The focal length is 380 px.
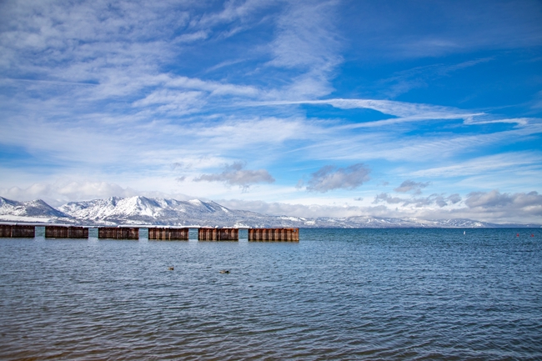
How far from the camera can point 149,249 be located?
65875 millimetres

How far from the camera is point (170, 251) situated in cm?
6338

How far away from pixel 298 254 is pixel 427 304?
36.8 m

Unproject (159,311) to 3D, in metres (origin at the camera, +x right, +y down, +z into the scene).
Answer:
(-5.84, 6.87, 20.05)

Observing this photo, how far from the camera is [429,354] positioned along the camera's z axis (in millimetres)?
14781

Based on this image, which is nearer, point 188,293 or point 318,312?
point 318,312

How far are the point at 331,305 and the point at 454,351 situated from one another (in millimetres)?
8271

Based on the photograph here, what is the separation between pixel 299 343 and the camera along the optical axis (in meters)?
15.5

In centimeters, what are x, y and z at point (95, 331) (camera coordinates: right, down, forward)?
(-748, 643, 1628)

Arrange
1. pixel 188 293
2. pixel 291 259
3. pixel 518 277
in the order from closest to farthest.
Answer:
1. pixel 188 293
2. pixel 518 277
3. pixel 291 259

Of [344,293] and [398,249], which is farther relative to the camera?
[398,249]

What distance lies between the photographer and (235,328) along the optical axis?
687 inches

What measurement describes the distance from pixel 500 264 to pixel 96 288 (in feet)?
152

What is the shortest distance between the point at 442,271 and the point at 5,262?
4567 cm

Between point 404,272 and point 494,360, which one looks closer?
point 494,360

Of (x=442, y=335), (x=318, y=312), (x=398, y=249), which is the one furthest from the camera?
(x=398, y=249)

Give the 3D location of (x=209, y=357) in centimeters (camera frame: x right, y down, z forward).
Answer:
(-220, 635, 1372)

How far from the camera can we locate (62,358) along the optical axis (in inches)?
520

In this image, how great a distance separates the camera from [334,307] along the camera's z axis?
72.9ft

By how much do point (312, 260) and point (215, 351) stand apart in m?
37.1

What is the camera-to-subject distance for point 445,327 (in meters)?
18.7

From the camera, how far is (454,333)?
57.9ft

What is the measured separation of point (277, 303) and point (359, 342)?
7.47 meters
